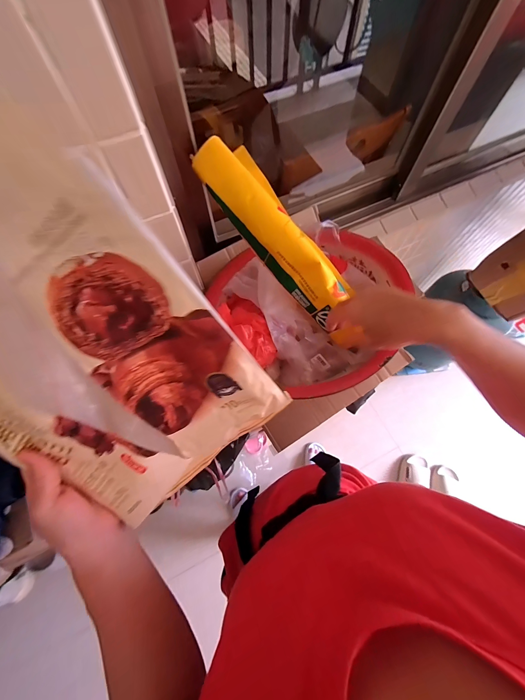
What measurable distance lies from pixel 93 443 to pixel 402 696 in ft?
0.87

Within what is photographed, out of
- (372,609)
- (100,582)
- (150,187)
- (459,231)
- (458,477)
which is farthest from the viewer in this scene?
(458,477)

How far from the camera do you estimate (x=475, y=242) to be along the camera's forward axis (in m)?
1.03

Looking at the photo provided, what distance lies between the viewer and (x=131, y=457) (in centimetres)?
25.2

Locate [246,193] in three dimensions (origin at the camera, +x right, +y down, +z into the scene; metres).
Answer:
(-0.024, -0.234, 0.402)

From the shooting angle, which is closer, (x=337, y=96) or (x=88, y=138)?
(x=88, y=138)

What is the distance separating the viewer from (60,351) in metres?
0.22

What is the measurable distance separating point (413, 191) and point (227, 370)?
72.7 cm

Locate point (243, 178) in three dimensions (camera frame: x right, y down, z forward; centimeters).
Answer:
(-2.9, -25.5, 39.9)

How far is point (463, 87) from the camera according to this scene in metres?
0.48

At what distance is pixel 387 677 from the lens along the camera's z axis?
142mm

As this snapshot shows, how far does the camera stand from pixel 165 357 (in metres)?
0.23

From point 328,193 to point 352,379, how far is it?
24.46 inches

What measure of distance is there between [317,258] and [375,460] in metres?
1.11

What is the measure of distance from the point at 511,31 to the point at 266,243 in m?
1.06

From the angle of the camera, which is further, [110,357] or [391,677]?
[110,357]

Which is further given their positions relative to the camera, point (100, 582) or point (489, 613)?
point (100, 582)

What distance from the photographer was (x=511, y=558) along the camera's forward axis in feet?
0.59

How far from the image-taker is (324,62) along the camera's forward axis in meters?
1.94

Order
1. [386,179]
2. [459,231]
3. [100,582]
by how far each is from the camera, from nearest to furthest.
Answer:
[100,582] → [386,179] → [459,231]

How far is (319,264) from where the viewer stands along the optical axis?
0.43 m

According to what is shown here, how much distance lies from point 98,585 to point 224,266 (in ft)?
1.67

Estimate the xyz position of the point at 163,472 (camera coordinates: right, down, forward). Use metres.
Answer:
(-0.105, 0.130, 0.286)
